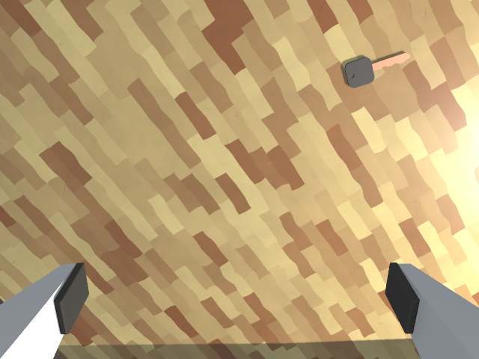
### How much should the hand move up or down, in its own frame, to line up with the key in cm?
1.1 up

### The gripper must shift which way to line up with the key, left or right?
right

### Relative to the TCP, is the point at x=383, y=107 off to the right? Yes or no?
yes

### Check the distance from my fingertips to the point at x=337, y=195. [cm]
33.3

### Up or down in the image to point at the point at x=228, y=324?
down

### In order to align with the point at x=228, y=324, should the arm translate left or right?
left

